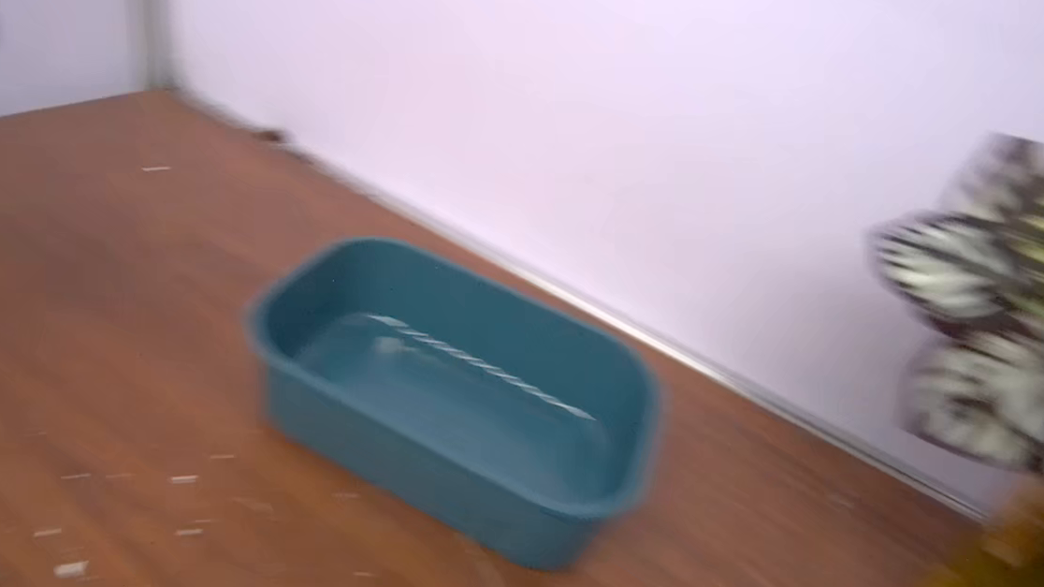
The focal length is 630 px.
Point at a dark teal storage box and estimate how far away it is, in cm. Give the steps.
Position in the image: (464, 395)
Opposite edges: (395, 493), (508, 290)
Size in pixels = √((508 - 395)² + (493 - 290)²) = 232 px
Real size ≈ 16.4 cm
Distance = focal length × real size / size in pixels = 630 × 16.4 / 232 = 44.5 cm
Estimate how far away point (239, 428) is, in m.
0.412
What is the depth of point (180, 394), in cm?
42.6
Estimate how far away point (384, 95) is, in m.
0.660
